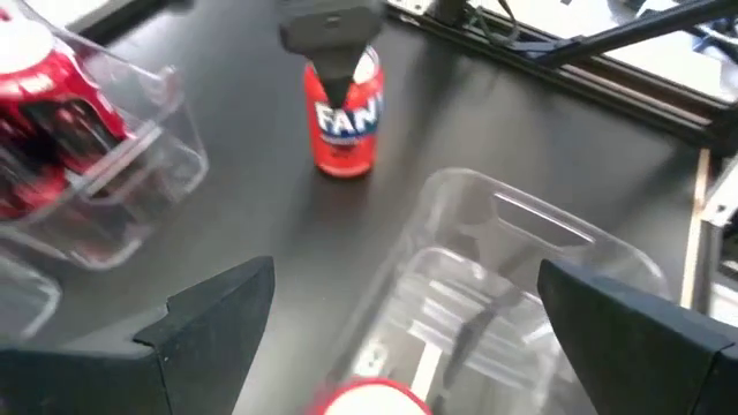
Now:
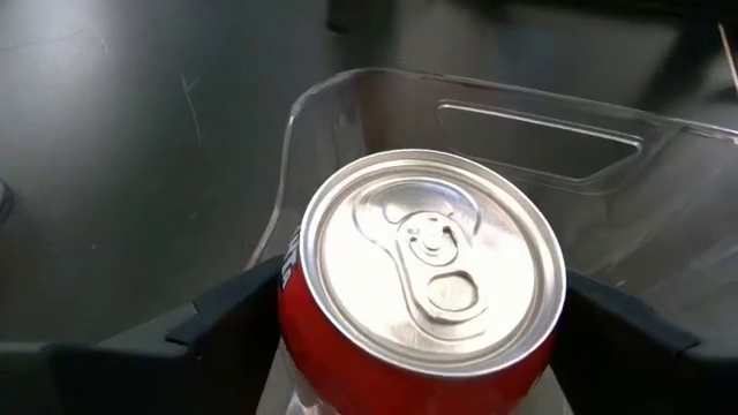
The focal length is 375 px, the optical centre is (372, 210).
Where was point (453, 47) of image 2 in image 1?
[508, 125]
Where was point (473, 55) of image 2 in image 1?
[520, 135]
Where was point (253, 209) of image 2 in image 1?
[357, 212]
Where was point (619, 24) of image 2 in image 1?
[632, 133]
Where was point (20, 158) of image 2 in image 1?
[212, 142]
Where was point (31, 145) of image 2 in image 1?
[218, 134]
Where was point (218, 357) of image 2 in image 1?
on the gripper
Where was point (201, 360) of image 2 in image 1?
on the gripper
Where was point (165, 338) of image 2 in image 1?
on the gripper
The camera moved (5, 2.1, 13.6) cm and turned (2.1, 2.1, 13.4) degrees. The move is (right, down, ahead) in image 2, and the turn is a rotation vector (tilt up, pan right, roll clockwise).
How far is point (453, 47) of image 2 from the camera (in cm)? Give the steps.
In image 1: (508, 125)
Lens distortion: small
With the camera's turn undone = (508, 125) rotated by (-2.1, -2.1, -13.4) degrees = (470, 113)
Disparity in y = 113 - 47 = 66 px
Pixels from centre = 113 - 210 = -97 px
Depth = (focal length × move down - pixels from centre × move ahead) / disparity = (375 × 2.1 - (-97) × 13.6) / 66 = (787.5 - (-1319.2)) / 66 = 2106.7 / 66 = 31.9 cm
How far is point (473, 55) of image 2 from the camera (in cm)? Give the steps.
In image 1: (520, 135)
Lens distortion: small
With the camera's turn undone = (520, 135) rotated by (-2.1, -2.1, -13.4) degrees = (484, 120)
Disparity in y = 120 - 55 = 65 px
Pixels from centre = 120 - 210 = -90 px
Depth = (focal length × move down - pixels from centre × move ahead) / disparity = (375 × 2.1 - (-90) × 13.6) / 65 = (787.5 - (-1224)) / 65 = 2011.5 / 65 = 30.9 cm
